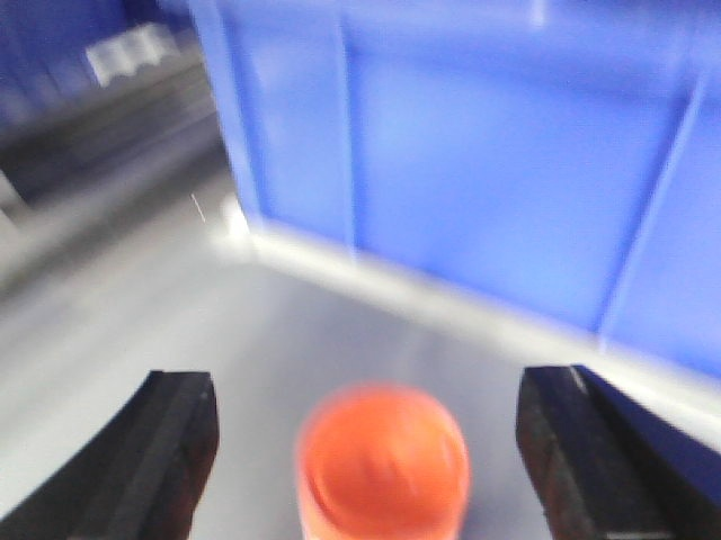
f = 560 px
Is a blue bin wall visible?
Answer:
Yes.
